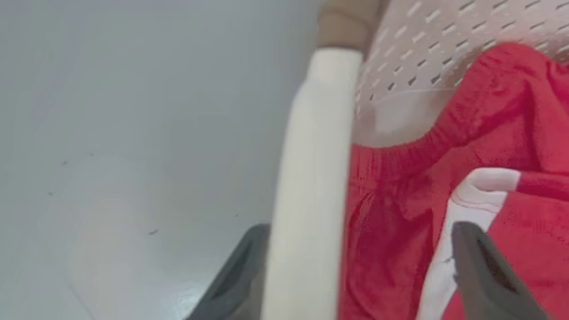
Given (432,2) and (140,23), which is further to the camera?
(140,23)

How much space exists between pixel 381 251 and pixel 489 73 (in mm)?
82

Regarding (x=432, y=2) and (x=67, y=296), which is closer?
(x=432, y=2)

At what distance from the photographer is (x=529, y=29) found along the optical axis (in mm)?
148

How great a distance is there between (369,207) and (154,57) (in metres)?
0.133

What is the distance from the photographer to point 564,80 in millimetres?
144

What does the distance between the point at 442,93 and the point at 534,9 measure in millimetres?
50

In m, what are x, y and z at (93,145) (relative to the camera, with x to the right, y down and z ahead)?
(-0.090, -0.007, 0.229)

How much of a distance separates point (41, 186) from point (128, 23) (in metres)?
0.088

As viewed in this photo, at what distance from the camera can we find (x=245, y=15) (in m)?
0.232

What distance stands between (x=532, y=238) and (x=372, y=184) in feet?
0.209

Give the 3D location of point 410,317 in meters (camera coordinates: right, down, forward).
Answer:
(0.049, 0.062, 0.163)

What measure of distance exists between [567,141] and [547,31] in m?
0.044

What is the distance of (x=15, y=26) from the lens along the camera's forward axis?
233mm

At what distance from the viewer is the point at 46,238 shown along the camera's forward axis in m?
0.224

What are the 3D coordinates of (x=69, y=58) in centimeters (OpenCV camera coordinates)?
(-10.2, -4.9, 23.1)

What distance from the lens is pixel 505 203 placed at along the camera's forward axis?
13.8cm

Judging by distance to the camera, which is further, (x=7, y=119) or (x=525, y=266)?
(x=7, y=119)

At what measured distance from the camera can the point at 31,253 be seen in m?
0.223

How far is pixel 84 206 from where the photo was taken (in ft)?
0.741

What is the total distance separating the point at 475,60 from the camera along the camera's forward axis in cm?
16.0
